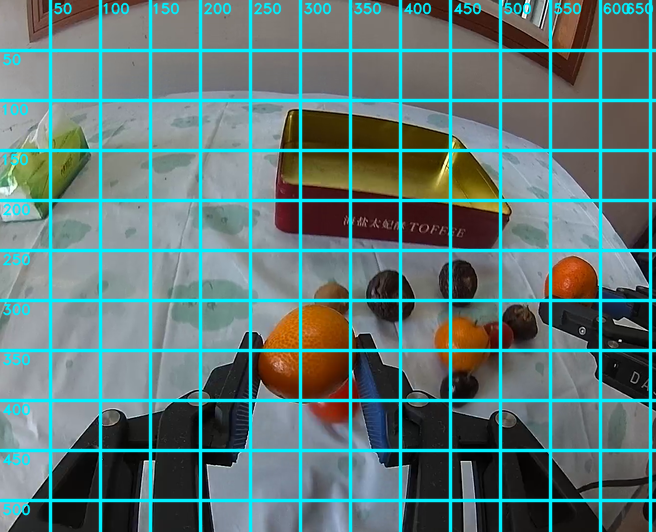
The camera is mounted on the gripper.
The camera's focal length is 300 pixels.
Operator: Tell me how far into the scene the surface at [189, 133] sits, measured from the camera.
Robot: I'd estimate 36.8 cm.
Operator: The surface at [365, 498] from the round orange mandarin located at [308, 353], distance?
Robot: Approximately 11.6 cm.
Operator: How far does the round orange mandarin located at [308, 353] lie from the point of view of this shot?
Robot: Roughly 10.1 cm from the viewpoint.
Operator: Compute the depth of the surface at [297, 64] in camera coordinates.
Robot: Close to 56.8 cm.
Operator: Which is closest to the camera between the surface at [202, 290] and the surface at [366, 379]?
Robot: The surface at [366, 379] sits closer.
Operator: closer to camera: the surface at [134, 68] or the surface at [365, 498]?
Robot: Should be the surface at [365, 498].
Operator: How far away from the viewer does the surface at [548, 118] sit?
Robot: It's about 68.5 cm away.
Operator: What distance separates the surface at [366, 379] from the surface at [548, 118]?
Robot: Best guess: 103.5 cm.
